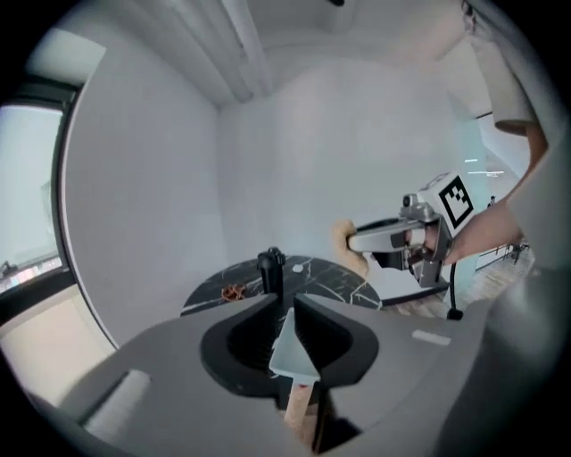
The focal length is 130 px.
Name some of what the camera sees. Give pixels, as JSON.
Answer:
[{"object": "wooden handle", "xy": [300, 409]}]

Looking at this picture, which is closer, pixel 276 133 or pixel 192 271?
pixel 192 271

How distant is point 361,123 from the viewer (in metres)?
0.83

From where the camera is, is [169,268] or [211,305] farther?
[169,268]

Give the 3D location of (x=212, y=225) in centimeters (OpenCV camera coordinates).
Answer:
(-60.6, -2.1, 104.0)

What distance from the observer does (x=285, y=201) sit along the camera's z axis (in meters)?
1.05

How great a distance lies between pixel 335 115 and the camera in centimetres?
85.4

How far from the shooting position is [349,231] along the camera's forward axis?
7.21 inches

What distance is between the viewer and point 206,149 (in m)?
0.91

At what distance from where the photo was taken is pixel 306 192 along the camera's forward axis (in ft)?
3.33

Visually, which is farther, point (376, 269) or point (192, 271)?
point (376, 269)

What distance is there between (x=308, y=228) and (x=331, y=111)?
0.99 meters

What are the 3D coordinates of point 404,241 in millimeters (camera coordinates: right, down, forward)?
(148, 17, 135)

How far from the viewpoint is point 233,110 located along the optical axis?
37.83 inches

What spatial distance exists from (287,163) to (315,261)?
2.491 feet

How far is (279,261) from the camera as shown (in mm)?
431

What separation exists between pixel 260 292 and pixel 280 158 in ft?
3.11

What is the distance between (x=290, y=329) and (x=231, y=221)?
40.15 inches
